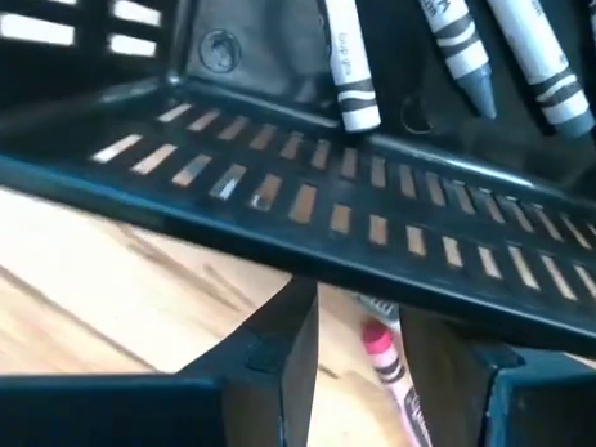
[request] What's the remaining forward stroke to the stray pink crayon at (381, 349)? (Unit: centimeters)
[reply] 1.2
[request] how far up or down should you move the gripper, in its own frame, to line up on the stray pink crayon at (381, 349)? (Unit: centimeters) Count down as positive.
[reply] 3.0
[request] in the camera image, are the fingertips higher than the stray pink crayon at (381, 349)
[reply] yes
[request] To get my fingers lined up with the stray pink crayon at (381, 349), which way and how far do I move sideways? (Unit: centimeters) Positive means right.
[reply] 0.7
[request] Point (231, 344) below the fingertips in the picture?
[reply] yes
